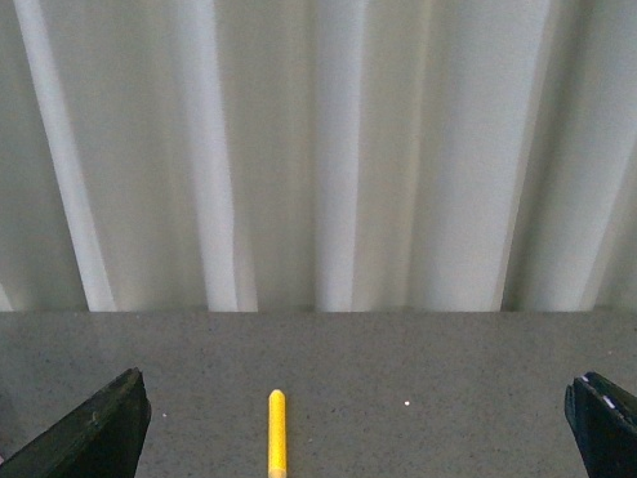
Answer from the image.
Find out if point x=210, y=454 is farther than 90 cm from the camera nope
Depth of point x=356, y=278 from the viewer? It's about 63.3 cm away.
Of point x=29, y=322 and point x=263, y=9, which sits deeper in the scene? Looks like point x=29, y=322.
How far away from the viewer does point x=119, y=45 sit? Approximately 54.3 cm.
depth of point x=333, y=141 Its depth is about 56.7 cm.
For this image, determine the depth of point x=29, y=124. About 60.9 cm from the camera.
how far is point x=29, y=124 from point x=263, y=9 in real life About 31.4 cm.
